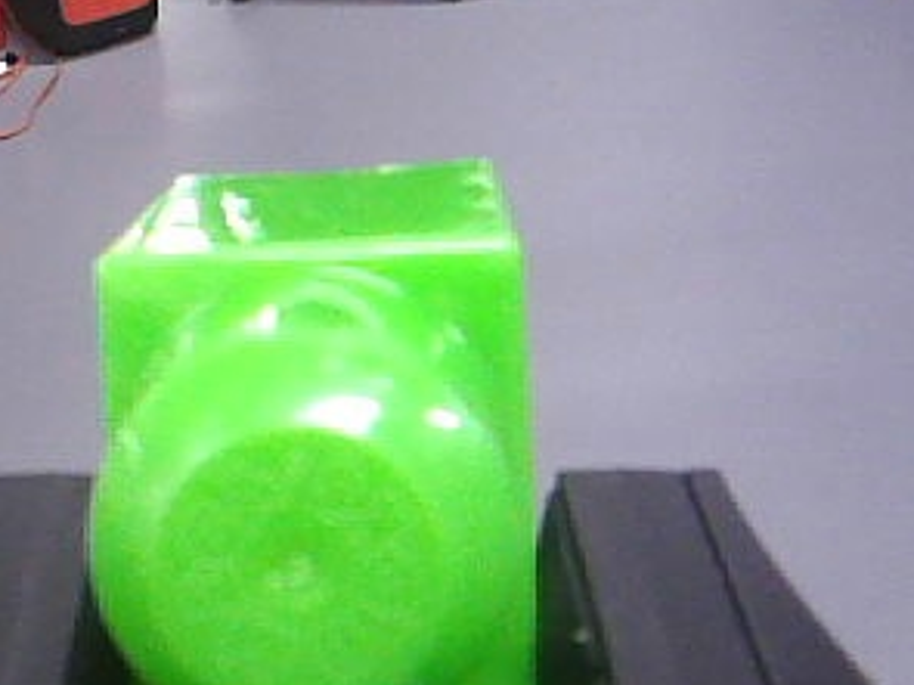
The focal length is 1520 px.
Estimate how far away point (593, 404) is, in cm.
177.6
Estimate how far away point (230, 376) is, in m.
0.10
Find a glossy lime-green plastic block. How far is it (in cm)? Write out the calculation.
Location: (314, 522)
Edges: (91, 562), (534, 552)
Size in the image = sqrt((534 - 91)^2 + (562 - 552)^2) = 443 px
True size ≈ 2.8 cm
Distance = focal length * true size / size in the image = 1520 * 2.8 / 443 = 9.6 cm
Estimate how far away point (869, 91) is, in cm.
234.3
